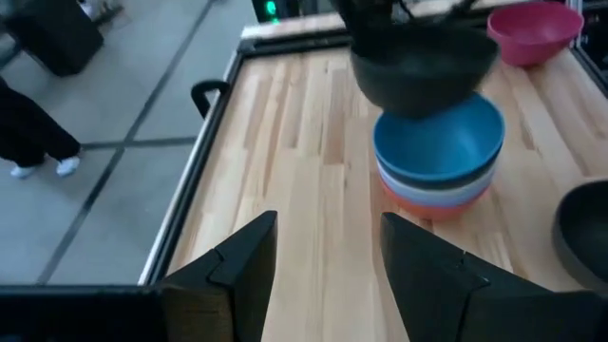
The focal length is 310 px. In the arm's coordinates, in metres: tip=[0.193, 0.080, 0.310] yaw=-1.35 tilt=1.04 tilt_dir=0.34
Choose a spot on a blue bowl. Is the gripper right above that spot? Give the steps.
Blue bowl: pixel (439, 143)
Going straight down, the gripper lands: below the image
Offset right in the image ≈ 0.129 m
Offset up in the image ≈ 0.250 m
Image right, in the arm's axes = (cos(yaw), sin(yaw)) = (cos(-1.35), sin(-1.35)) = (0.219, -0.976)
Image up, in the arm's axes = (-sin(yaw), cos(yaw)) = (0.976, 0.219)
Move = offset right × image right + offset up × image up = 0.129 × (0.219, -0.976) + 0.250 × (0.976, 0.219) = (0.272, -0.071) m
Goal = tip + move = (0.193, 0.080) + (0.272, -0.071) = (0.465, 0.009) m
Length of the move = √(0.272² + (-0.071)²) = 0.281 m
Lined up (within 0.02 m)? 0.281 ≥ 0.02, so no
